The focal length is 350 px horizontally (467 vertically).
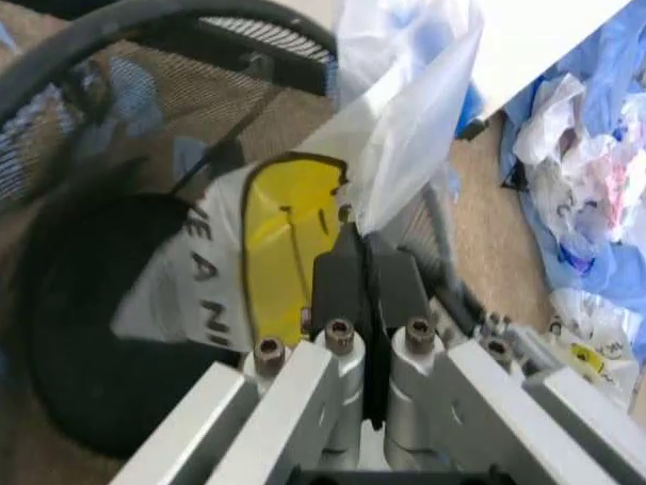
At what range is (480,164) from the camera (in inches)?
35.59

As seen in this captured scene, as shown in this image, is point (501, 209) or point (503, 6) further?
point (501, 209)

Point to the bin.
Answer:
(116,198)

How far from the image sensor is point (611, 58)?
775 mm

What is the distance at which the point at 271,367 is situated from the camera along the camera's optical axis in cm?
8.2

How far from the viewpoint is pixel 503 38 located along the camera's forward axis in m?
0.599

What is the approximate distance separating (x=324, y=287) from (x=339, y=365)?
0.024 meters

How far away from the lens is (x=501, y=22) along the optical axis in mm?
564

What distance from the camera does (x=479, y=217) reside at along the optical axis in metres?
0.843

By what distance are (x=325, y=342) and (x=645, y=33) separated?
1.033 metres

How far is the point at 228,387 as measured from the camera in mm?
74

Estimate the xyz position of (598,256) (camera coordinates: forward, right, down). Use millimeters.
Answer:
(843, 687, 26)

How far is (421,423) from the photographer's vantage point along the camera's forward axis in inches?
3.46

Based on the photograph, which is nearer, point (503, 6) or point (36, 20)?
point (36, 20)

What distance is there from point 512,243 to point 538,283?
0.118m

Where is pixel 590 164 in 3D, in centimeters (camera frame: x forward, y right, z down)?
(82.4, 65.0, -14.2)

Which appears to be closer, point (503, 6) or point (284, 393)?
point (284, 393)

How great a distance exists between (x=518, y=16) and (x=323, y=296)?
632 mm
